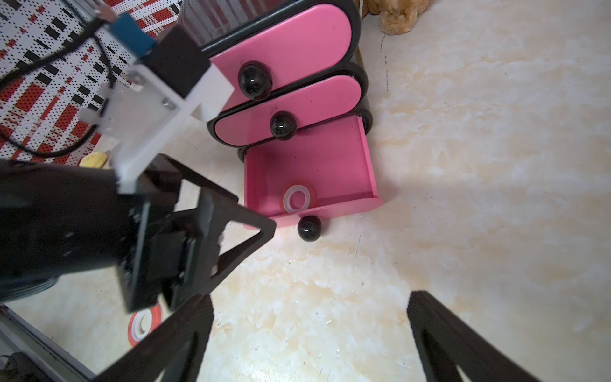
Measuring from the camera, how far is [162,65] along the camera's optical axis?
0.403ft

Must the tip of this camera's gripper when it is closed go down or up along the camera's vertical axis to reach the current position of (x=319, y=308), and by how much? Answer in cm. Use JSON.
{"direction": "down", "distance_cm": 8.1}

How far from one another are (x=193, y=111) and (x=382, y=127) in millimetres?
256

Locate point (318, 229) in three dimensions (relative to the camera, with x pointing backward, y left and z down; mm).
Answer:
(-264, -14, 47)

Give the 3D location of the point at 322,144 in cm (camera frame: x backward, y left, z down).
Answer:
(-32.4, -2.3, -6.2)

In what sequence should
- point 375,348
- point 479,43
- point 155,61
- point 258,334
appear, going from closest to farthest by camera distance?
1. point 155,61
2. point 375,348
3. point 258,334
4. point 479,43

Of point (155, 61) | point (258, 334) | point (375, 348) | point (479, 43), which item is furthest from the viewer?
point (479, 43)

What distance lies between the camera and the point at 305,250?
0.932 feet

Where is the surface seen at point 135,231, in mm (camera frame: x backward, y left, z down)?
(-131, 105, 25)

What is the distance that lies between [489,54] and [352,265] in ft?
1.087

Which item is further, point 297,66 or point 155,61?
point 297,66

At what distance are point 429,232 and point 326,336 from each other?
159 mm

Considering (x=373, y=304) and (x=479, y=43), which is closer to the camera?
(x=373, y=304)

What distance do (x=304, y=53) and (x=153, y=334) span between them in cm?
19.0

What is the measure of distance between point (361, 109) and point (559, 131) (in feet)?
0.706

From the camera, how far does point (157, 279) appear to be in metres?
0.129

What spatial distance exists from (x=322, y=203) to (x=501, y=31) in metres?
0.344

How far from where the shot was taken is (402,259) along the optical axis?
24.2cm

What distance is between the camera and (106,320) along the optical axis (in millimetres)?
352

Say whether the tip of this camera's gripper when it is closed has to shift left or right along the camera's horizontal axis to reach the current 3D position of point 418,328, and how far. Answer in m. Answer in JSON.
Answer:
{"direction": "right", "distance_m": 0.046}

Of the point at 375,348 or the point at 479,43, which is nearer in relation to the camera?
the point at 375,348

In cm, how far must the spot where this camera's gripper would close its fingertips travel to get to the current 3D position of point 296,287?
18.7

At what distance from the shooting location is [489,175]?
24.4 cm

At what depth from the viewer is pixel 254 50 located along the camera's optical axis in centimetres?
17.4

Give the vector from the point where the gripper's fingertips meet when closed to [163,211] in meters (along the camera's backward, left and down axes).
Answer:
(-0.031, 0.085, -0.038)

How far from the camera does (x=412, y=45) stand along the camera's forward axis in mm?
352

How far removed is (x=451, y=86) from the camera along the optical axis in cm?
30.1
